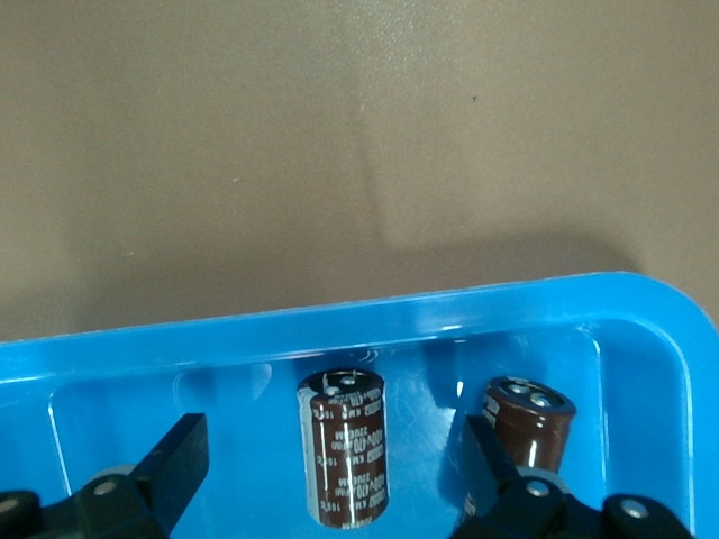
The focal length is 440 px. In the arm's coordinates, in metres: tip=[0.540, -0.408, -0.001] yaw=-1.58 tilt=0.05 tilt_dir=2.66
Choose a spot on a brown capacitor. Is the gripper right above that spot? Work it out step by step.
Brown capacitor: pixel (344, 446)
Spot straight below the gripper: (335, 438)
Gap right in the image ≈ 0.005 m
Gap up in the image ≈ 0.009 m
Image right, in the arm's axes = (cos(yaw), sin(yaw)) = (cos(-1.58), sin(-1.58)) = (-0.009, -1.000)
Image up, in the arm's axes = (-sin(yaw), cos(yaw)) = (1.000, -0.009)
Move = gap right · image right + gap up · image up = 0.005 · (-0.009, -1.000) + 0.009 · (1.000, -0.009) = (0.009, -0.005) m
New position = tip + move = (0.540, -0.408) + (0.009, -0.005) = (0.549, -0.413) m
Length of the move = √(0.009² + (-0.005)²) = 0.010 m
Lined up (within 0.02 m)? 0.010 < 0.02, so yes
